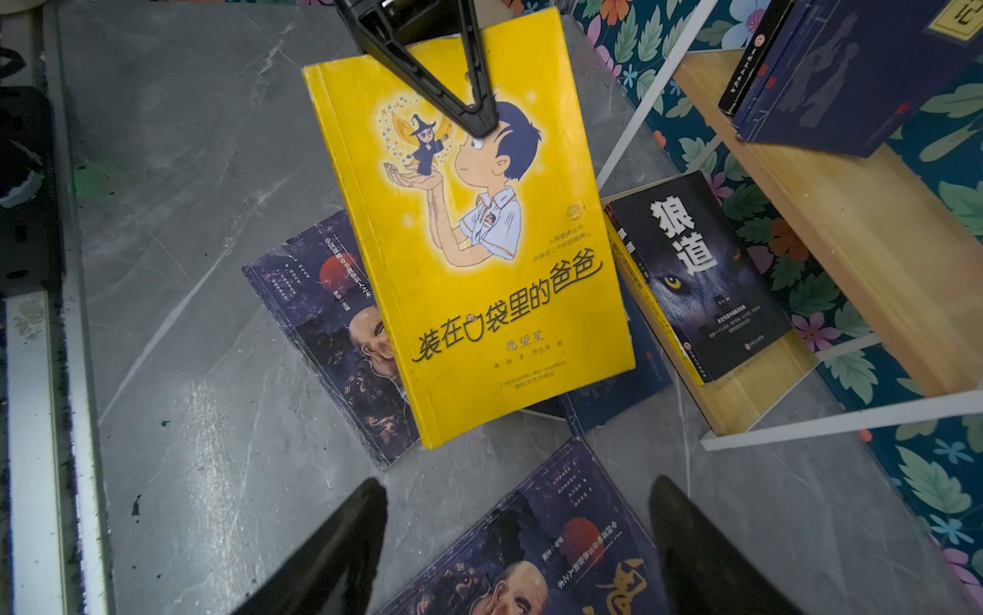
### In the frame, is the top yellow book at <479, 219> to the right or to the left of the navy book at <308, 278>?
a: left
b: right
b

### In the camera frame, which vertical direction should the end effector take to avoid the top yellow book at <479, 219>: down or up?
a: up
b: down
b

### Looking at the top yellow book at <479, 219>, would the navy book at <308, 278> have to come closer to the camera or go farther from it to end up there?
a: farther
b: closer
b

